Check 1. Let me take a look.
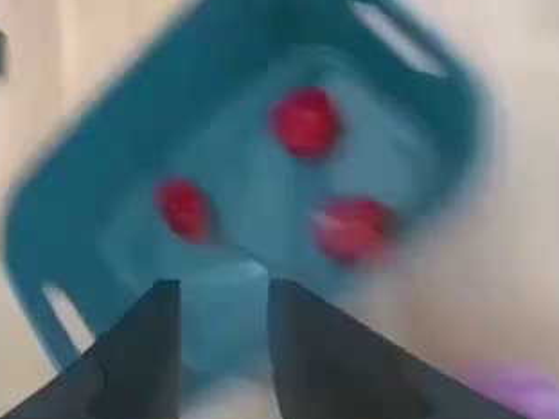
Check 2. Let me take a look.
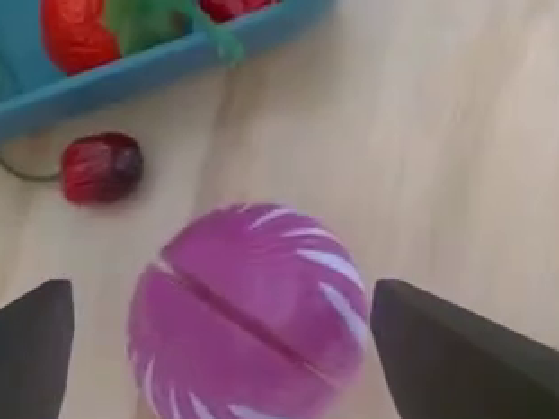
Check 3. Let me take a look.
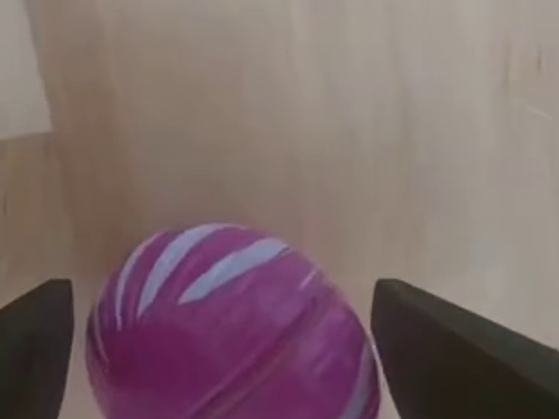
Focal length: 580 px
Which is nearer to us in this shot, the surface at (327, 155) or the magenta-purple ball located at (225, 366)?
the magenta-purple ball located at (225, 366)
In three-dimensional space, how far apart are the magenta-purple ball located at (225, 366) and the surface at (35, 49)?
3.0 inches
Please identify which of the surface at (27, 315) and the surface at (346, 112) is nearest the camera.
the surface at (27, 315)
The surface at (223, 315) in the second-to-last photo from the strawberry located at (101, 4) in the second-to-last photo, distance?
3.3 inches
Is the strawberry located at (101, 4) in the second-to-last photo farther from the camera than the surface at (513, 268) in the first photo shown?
nope
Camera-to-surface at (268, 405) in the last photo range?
3.8 inches
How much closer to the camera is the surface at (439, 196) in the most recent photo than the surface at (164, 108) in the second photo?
1.2 inches
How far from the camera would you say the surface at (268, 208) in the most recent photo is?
5.2 inches
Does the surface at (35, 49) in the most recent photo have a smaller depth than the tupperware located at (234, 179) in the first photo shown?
yep
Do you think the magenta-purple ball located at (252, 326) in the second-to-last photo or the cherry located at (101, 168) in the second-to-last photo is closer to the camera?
the magenta-purple ball
